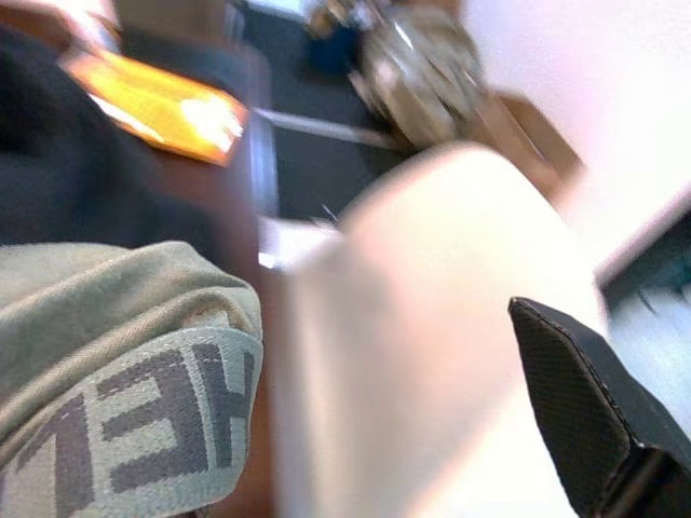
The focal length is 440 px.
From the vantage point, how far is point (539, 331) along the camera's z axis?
9.6cm

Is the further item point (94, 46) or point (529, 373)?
point (94, 46)

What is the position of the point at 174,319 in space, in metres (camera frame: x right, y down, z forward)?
(-0.044, 0.017, 0.113)

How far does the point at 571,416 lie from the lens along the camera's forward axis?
8.2 cm

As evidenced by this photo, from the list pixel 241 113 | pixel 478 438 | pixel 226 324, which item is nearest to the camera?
pixel 226 324

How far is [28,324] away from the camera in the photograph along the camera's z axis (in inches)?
3.81

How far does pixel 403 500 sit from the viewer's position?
1.063 feet

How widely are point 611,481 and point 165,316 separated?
0.10 m

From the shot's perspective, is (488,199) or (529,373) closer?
(529,373)

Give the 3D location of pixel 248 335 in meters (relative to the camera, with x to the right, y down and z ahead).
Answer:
(-0.025, 0.022, 0.117)

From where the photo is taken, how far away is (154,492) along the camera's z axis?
7.6 cm

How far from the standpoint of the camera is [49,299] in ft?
0.34

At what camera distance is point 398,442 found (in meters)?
0.35

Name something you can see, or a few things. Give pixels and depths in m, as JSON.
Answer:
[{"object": "grey garment", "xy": [120, 355], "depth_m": 0.096}]

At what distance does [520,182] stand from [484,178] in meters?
0.04

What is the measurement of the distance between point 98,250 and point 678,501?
0.15 metres

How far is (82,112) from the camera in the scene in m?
0.20

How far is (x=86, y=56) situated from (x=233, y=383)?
39.0cm
